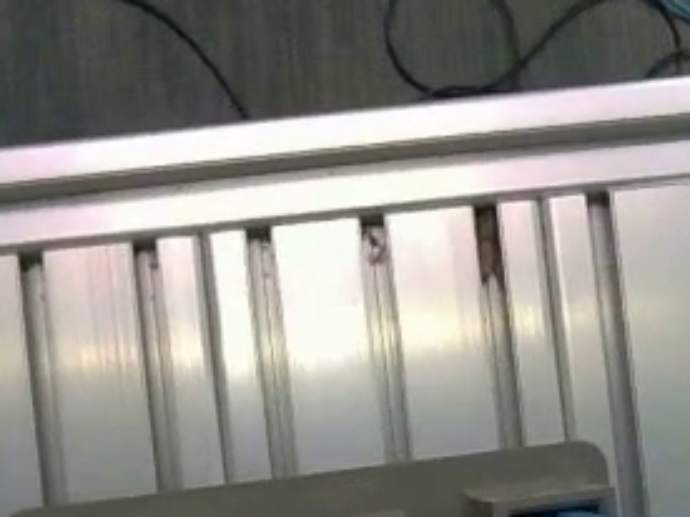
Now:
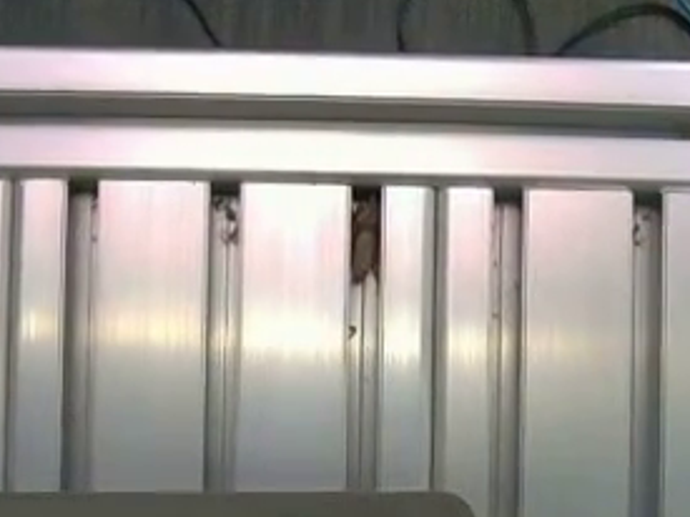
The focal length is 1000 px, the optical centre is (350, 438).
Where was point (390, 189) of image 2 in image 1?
[503, 204]
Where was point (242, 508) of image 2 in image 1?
[421, 472]
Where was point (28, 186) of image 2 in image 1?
[214, 239]
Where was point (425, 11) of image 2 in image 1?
[409, 20]
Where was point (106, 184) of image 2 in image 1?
[277, 229]
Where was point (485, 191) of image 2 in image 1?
[579, 197]
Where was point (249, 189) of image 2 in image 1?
[391, 219]
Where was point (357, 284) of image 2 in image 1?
[484, 284]
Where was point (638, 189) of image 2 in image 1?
out of view
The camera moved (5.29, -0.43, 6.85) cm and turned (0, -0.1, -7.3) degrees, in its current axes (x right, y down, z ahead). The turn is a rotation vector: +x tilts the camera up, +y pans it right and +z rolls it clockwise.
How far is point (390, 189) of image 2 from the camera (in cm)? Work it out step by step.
Same point in image 1: (503, 204)
Lens distortion: small
Corrected for the turn = (503, 204) rotated by (0, 0.1, 7.3) degrees = (533, 225)
Shift in x = 533 − 390 = 143 px
Pixels from centre = 533 − 350 = 183 px
Depth = (focal length × move right − pixels from centre × move ahead) ÷ shift = (1000 × 5.29 − 183 × 6.85) ÷ 143 = (5290 − 1253.55) ÷ 143 = 4036.45 ÷ 143 = 28.2 cm
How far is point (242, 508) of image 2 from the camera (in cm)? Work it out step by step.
Same point in image 1: (421, 472)
Lens distortion: small
Corrected for the turn = (421, 472) rotated by (0, 0.1, 7.3) degrees = (418, 481)
Shift in x = 418 − 242 = 176 px
Pixels from centre = 418 − 350 = 68 px
Depth = (focal length × move right − pixels from centre × move ahead) ÷ shift = (1000 × 5.29 − 68 × 6.85) ÷ 176 = (5290 − 465.8) ÷ 176 = 4824.2 ÷ 176 = 27.4 cm
